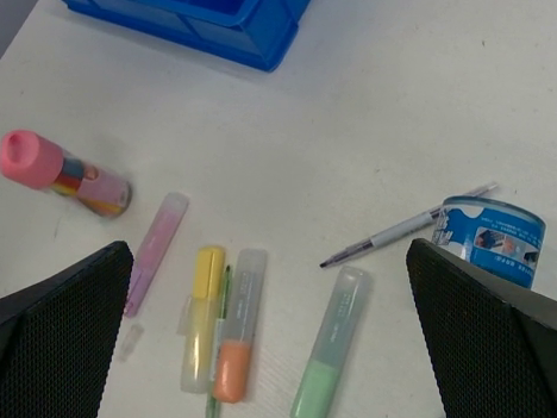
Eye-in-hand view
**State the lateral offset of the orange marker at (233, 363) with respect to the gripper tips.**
1.1 in left

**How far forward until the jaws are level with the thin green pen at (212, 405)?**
around 0.8 in

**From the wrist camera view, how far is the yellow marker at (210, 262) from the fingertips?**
around 10.0 in

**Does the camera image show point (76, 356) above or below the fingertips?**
below

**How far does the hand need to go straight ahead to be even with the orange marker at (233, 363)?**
around 1.7 in

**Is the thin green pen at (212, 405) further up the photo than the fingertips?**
no

